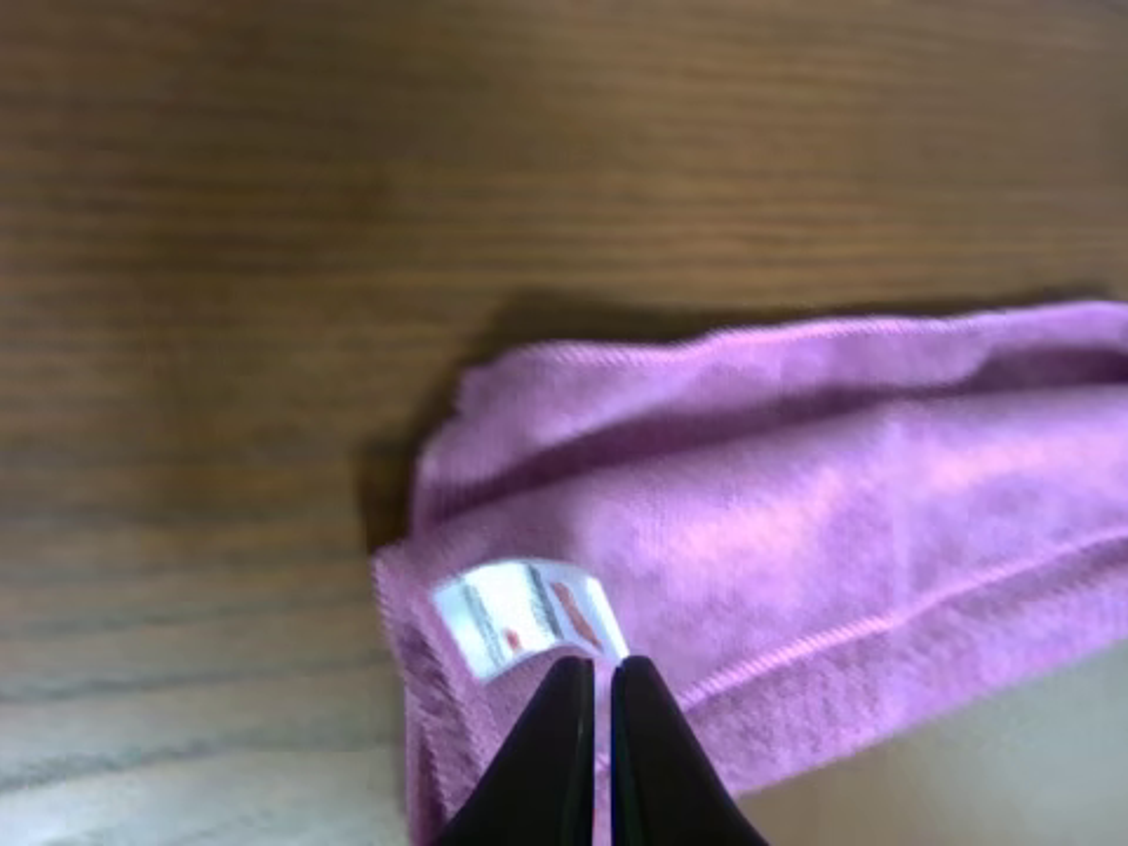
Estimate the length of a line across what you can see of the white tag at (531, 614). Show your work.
Actual size ≈ 3.4 cm
Endpoints: (446, 627), (607, 604)
Apparent size = √((607 − 446)² + (627 − 604)²) = 163 px
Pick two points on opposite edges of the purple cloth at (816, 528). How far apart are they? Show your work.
Actual size ≈ 12.3 cm
Endpoints: (784, 327), (851, 749)
Apparent size = √((851 − 784)² + (749 − 327)²) = 427 px
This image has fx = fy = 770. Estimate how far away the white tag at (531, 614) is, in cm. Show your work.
Depth = focal length × actual size / apparent size = 770 × 3.4 / 163 = 16.1 cm
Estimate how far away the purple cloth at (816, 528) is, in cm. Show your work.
Depth = focal length × actual size / apparent size = 770 × 12.3 / 427 = 22.2 cm
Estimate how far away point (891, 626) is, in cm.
22.6
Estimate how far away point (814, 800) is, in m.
0.23
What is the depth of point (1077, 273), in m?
0.28
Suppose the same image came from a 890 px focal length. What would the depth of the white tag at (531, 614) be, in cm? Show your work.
Depth = focal length × actual size / apparent size = 890 × 3.4 / 163 = 18.6 cm
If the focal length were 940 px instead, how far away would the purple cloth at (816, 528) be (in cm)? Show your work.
Depth = focal length × actual size / apparent size = 940 × 12.3 / 427 = 27.1 cm
